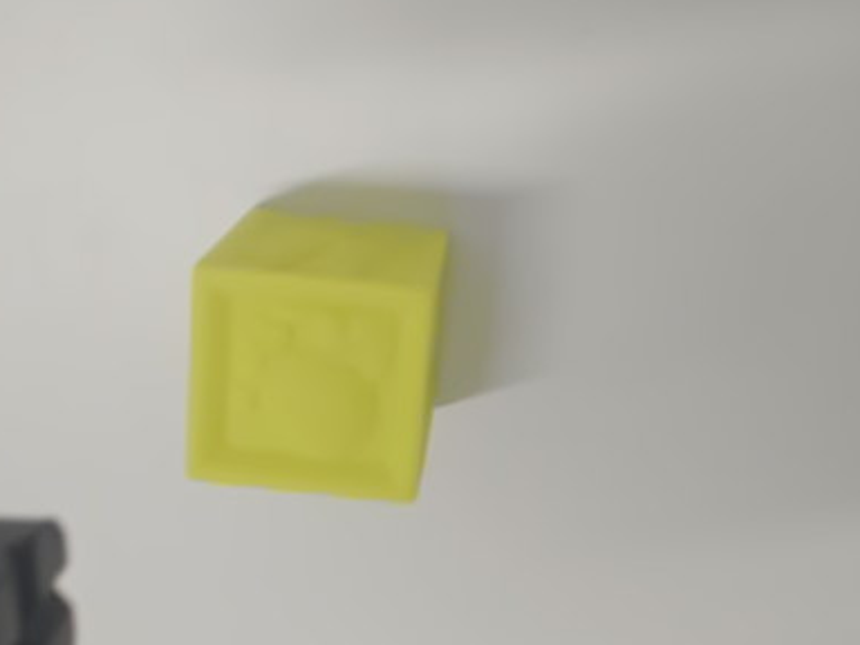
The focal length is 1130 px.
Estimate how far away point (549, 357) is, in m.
0.314
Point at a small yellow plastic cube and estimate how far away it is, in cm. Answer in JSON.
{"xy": [314, 310], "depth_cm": 25.9}
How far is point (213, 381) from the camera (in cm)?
26.3
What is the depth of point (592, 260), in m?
0.306
